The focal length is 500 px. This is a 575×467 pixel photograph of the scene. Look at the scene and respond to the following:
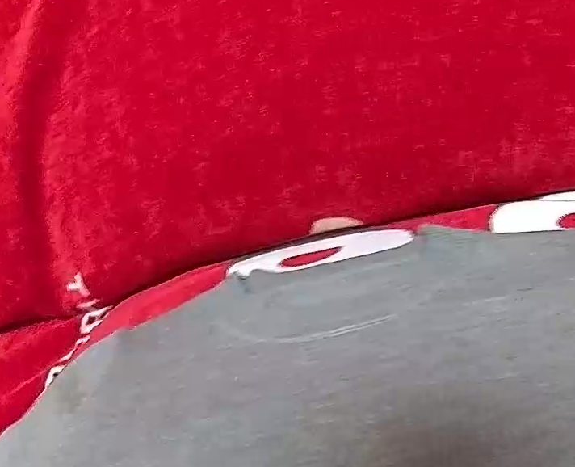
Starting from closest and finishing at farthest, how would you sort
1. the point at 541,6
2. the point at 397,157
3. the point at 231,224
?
the point at 541,6 < the point at 397,157 < the point at 231,224

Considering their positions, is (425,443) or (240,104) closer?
(425,443)

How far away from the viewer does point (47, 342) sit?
45.8 cm

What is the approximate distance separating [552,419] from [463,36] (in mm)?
226

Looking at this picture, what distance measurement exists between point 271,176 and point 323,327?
0.122m

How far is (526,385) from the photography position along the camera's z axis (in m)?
0.183

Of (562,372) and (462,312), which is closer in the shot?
(562,372)

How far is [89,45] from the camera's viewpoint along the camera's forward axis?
34.7 cm

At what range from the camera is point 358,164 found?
13.11 inches

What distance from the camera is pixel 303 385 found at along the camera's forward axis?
0.237m

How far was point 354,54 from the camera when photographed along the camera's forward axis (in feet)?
0.975

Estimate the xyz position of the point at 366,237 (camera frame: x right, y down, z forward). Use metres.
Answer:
(0.058, 0.003, 0.366)

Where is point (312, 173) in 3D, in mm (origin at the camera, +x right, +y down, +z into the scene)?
(16, -41, 343)

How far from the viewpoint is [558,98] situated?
0.907 ft

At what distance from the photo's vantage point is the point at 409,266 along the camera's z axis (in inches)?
11.69

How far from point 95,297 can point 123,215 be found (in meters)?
0.113

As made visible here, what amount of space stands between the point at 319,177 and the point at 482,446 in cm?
21.9

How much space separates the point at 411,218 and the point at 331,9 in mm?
164

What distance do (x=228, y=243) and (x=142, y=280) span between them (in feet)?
0.318

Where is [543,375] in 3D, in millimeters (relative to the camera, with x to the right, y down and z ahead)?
(107, 58, 184)

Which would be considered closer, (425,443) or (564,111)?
(425,443)

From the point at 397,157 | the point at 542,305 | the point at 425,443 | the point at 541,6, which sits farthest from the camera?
the point at 397,157

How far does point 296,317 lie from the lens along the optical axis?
11.57 inches
